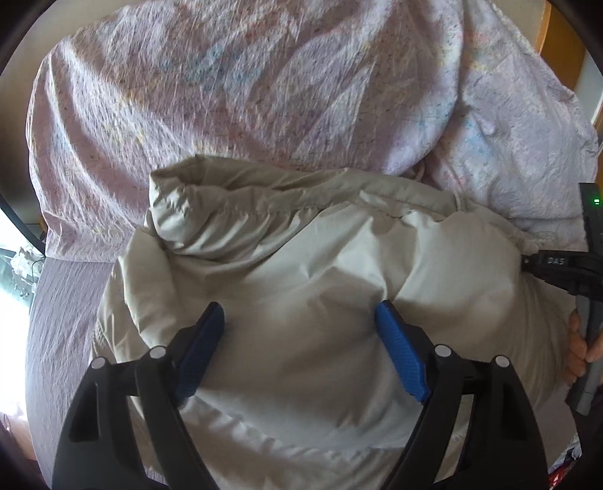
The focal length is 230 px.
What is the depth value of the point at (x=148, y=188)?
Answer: 18.9 cm
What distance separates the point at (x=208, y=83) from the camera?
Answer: 13.5 cm
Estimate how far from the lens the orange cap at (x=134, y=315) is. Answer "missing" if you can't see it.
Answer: missing
